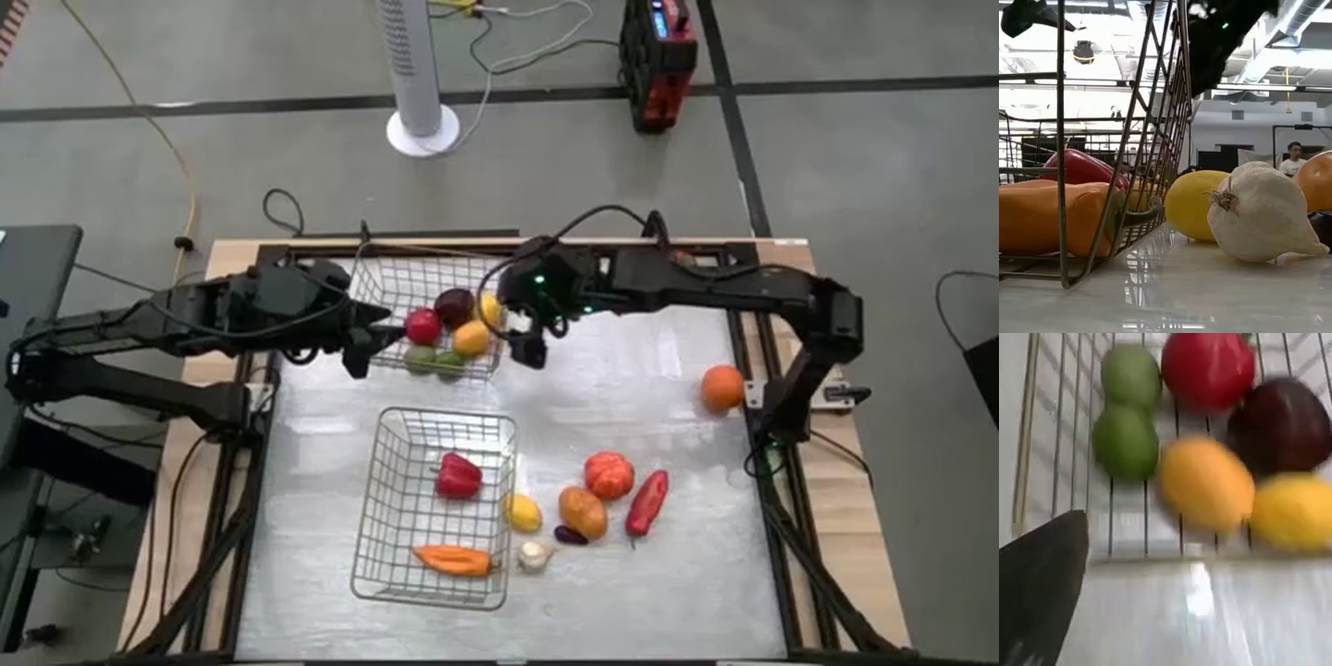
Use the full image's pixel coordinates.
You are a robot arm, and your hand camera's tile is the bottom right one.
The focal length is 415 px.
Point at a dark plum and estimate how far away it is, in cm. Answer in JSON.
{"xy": [1282, 425], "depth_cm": 27.3}
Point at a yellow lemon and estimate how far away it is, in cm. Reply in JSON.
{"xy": [1300, 511], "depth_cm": 26.6}
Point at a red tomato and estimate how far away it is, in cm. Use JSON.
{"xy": [1208, 361], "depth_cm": 28.1}
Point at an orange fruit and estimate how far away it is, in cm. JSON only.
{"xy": [1205, 482], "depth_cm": 26.5}
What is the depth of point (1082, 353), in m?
0.35
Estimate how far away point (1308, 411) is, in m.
0.28
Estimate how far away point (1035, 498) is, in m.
0.30
